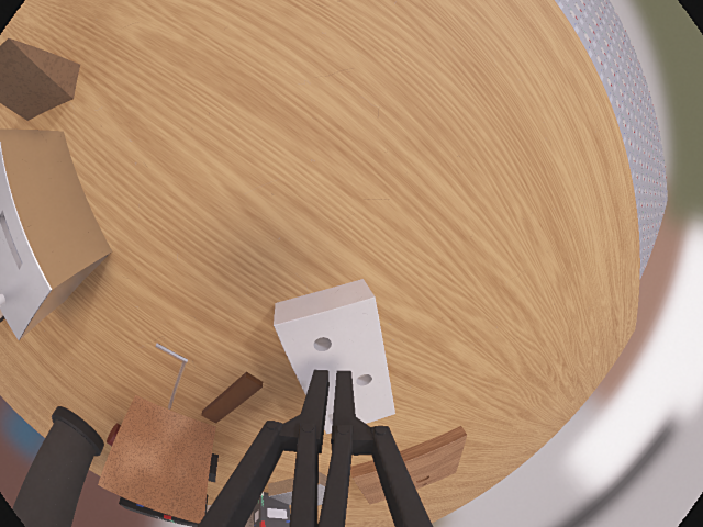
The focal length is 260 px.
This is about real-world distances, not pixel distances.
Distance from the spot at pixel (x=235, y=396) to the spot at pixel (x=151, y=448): 9.9 centimetres
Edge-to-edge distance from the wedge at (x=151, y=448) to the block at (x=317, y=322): 11.0 centimetres
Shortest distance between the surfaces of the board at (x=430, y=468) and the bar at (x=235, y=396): 18.2 centimetres
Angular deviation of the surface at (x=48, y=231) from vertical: 0°
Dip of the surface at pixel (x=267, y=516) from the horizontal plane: 90°
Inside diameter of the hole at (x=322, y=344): 1.1 centimetres
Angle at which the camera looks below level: 67°
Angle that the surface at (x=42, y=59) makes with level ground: 90°
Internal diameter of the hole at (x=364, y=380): 1.2 centimetres
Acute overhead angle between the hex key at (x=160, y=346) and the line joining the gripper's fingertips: 55°
